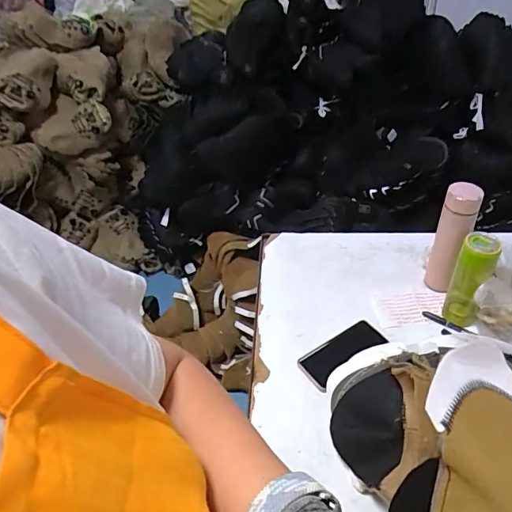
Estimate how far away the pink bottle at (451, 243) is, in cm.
87.6
